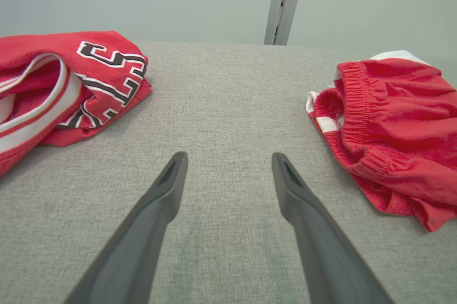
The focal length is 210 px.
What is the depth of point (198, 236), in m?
0.136
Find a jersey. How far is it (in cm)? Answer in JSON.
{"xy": [35, 94], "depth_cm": 16.1}
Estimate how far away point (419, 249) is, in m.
0.138
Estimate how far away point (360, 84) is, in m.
0.179
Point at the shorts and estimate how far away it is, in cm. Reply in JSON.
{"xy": [403, 124], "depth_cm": 16.2}
